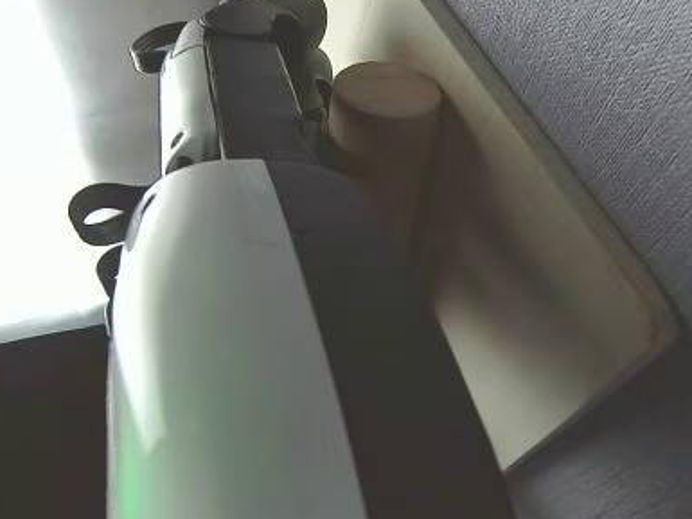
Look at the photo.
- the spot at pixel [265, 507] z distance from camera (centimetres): 5.1
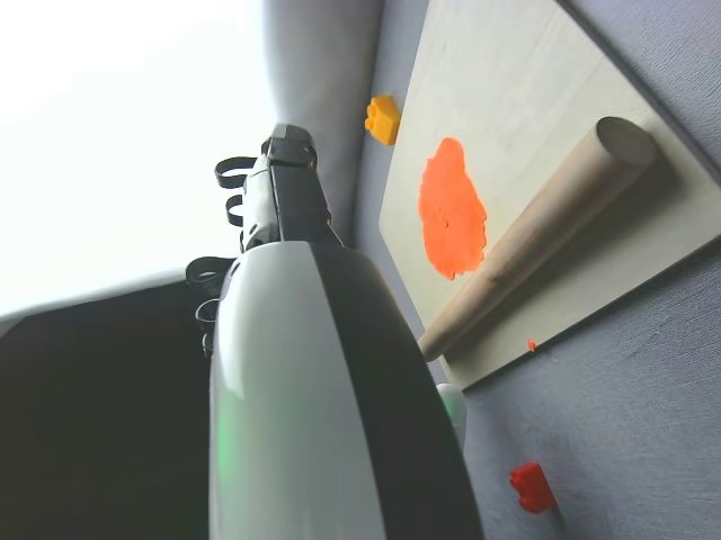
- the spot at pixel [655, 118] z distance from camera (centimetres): 13.0
